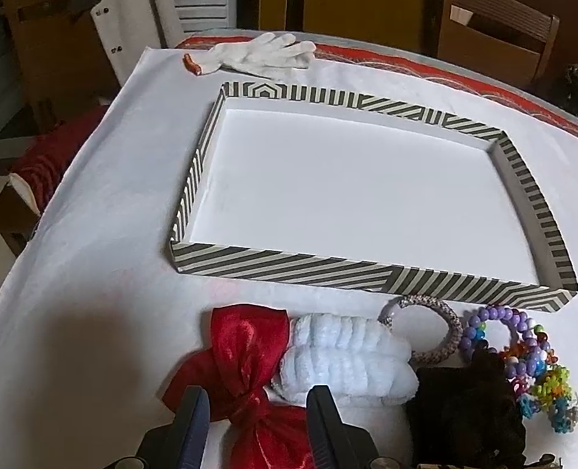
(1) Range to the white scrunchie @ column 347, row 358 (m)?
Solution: About 0.194 m.
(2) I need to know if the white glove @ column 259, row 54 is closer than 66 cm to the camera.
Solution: Yes.
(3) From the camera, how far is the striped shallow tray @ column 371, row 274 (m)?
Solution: About 0.246 m.
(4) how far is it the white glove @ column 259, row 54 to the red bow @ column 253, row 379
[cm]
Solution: About 45.9 cm.
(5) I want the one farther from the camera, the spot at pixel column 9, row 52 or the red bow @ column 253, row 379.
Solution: The spot at pixel column 9, row 52.
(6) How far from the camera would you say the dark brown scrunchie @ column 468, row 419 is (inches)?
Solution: About 6.8 in.
